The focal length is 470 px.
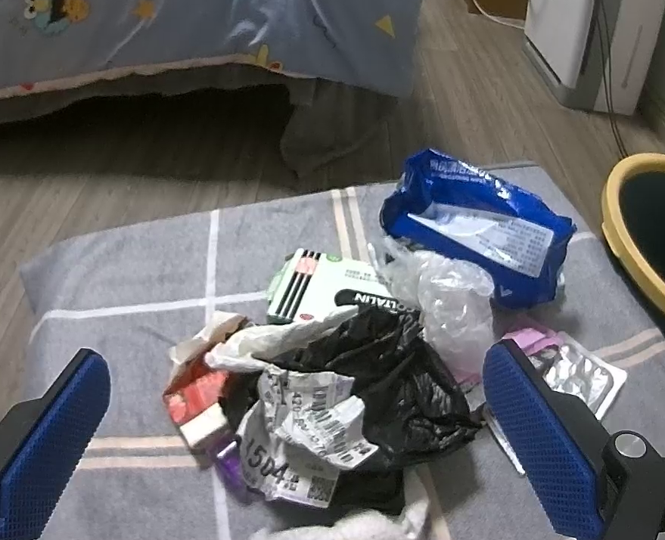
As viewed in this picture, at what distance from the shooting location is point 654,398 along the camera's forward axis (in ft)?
0.965

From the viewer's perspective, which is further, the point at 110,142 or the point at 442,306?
the point at 110,142

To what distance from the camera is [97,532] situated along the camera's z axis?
24.2cm

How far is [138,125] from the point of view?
950mm

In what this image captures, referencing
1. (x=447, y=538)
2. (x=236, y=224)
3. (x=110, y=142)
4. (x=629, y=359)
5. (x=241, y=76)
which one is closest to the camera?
(x=447, y=538)

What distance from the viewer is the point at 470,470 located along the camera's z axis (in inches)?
10.99

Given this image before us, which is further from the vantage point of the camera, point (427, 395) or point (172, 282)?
point (172, 282)

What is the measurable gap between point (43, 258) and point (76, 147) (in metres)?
0.632

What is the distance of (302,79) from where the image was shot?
2.331ft

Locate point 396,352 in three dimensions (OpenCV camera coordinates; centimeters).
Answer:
(3.9, 5.1, 28.4)

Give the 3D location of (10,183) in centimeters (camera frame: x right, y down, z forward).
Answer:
(-70.2, -17.3, 82.8)

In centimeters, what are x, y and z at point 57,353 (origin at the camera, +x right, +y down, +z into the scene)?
(-21.9, 7.3, 32.6)

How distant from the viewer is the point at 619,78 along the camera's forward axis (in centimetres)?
92.7

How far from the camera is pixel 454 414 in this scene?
26.3 cm

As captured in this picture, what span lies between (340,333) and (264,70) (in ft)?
1.961

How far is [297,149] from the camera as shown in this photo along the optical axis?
84.0cm

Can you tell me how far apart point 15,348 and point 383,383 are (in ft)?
1.968

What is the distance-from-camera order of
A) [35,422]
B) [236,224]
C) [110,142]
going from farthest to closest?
1. [110,142]
2. [236,224]
3. [35,422]

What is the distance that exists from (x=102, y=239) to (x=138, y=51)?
458 mm

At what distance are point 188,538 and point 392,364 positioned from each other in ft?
0.559

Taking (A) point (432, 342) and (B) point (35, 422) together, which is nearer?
(B) point (35, 422)

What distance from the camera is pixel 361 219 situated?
428 mm

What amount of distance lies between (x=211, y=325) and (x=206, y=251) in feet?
0.368
